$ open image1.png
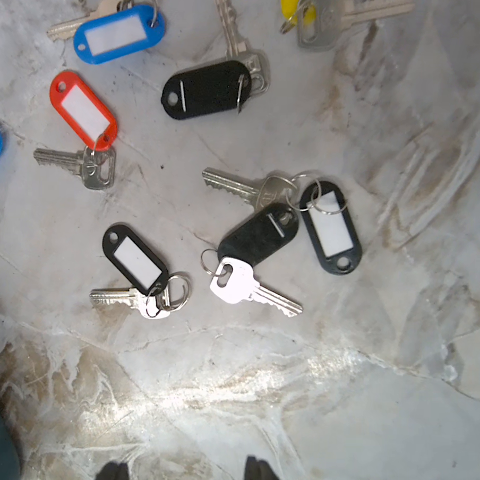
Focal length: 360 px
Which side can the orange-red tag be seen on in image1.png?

Left

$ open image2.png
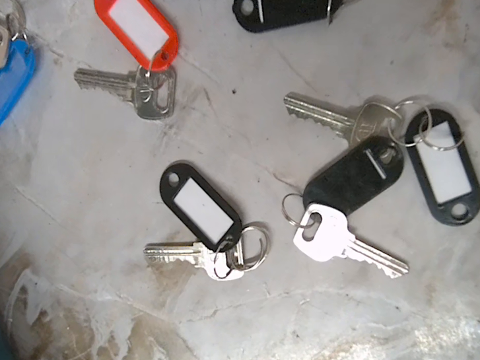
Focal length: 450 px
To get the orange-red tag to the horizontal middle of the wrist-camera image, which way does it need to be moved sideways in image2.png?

Right

